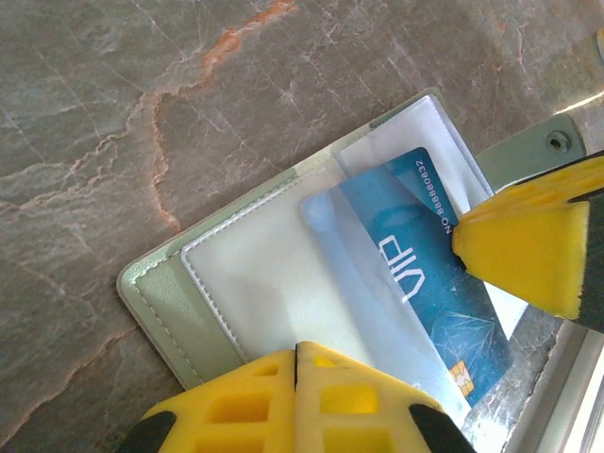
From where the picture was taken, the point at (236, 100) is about 4 inches away.
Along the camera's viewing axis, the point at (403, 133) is 6 inches out.
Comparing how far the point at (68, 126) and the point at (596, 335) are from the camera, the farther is the point at (596, 335).
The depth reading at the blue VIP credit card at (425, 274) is 5 inches.
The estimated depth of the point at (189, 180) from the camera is 4 inches.
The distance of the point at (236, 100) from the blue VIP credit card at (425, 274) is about 3 inches.
